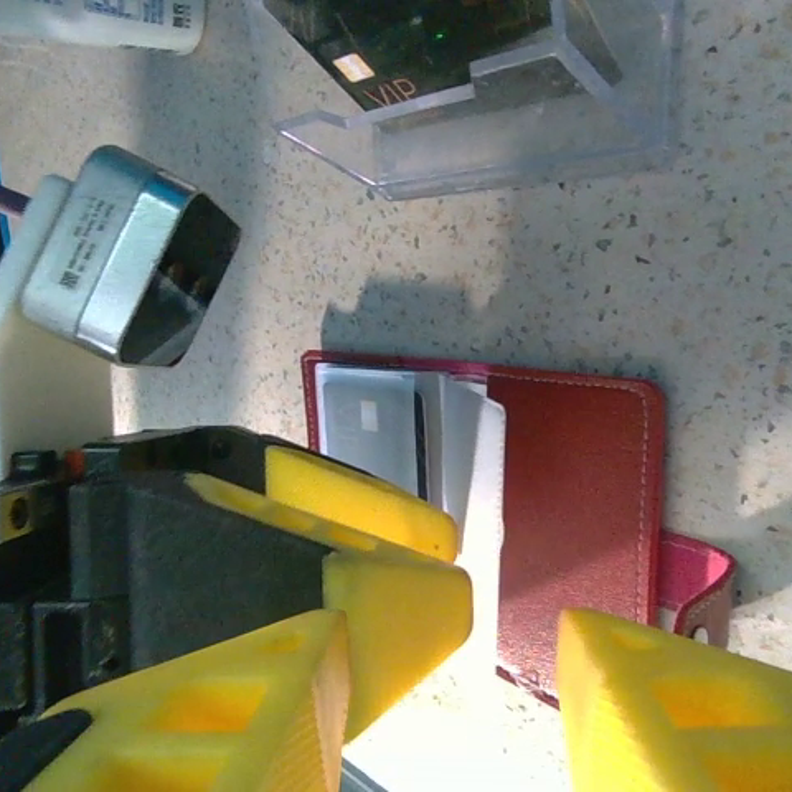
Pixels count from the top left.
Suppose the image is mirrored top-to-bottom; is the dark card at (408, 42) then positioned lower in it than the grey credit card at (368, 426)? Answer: yes
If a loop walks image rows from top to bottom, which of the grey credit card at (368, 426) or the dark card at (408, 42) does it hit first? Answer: the dark card
